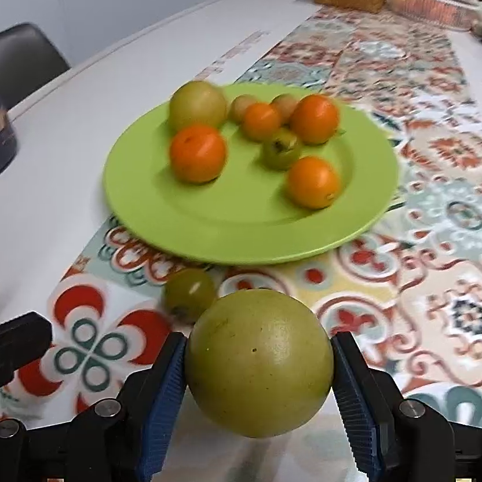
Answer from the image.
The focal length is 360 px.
Suppose the small green fruit at (189,290) and the large green round fruit at (258,362) were aligned directly in front of the lens, one behind the other. Which would be hidden, the small green fruit at (189,290) or the large green round fruit at (258,362)? The small green fruit.
If someone blew on the pink basket at (431,3) from the side facing the middle of the photo, which way would it drift in the image, right or left? Right.
If you rotated this photo by 180 degrees, would the yellow-green pear-like fruit at (197,105) be the lower of the two, compared with the large green round fruit at (258,362)? Yes.
